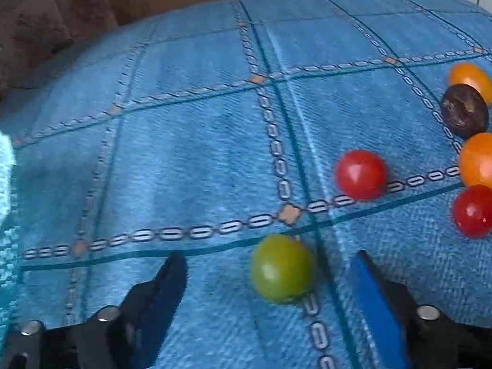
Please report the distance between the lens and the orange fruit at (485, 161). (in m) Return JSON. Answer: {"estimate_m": 0.127}
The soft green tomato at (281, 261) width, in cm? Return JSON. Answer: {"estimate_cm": 2.6}
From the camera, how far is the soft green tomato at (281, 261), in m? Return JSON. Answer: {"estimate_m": 0.112}
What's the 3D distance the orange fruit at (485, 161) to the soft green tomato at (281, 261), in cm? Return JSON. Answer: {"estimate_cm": 12.3}
